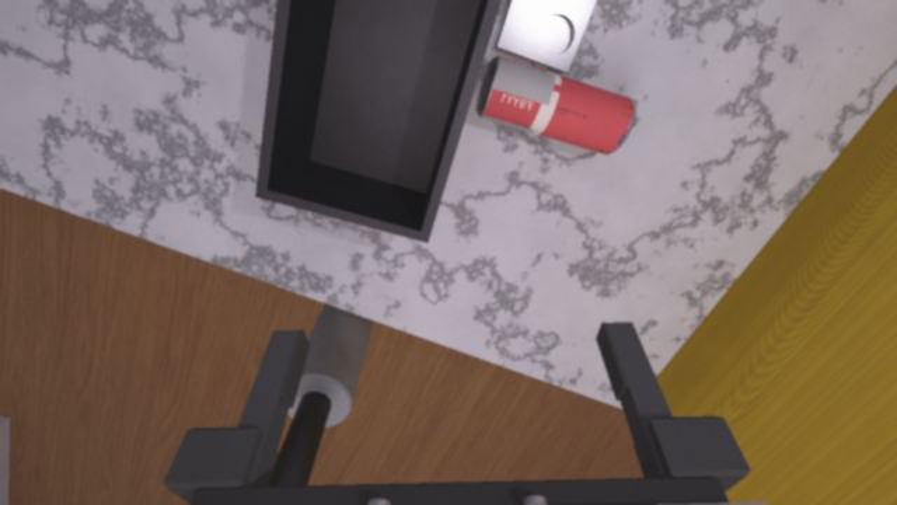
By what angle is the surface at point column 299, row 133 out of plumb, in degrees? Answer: 0
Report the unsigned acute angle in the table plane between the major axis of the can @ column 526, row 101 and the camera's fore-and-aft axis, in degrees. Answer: 72
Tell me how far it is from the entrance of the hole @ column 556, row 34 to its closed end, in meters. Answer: 0.010
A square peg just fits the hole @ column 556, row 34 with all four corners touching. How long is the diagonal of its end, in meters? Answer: 0.033
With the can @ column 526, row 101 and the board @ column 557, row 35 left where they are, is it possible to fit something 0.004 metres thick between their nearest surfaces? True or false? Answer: True
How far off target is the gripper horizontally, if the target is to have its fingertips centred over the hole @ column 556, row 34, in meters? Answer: 0.147
